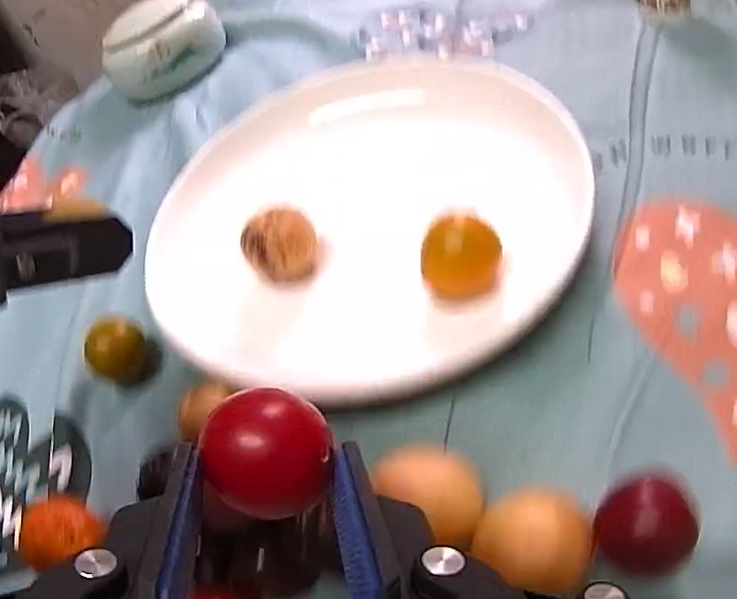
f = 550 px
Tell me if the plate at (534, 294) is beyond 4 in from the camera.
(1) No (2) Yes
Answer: 2
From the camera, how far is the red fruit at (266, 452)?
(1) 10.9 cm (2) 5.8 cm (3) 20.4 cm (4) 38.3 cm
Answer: 1
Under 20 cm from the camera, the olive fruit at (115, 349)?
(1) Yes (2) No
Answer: 2
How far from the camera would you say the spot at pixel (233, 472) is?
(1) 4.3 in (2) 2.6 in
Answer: 1
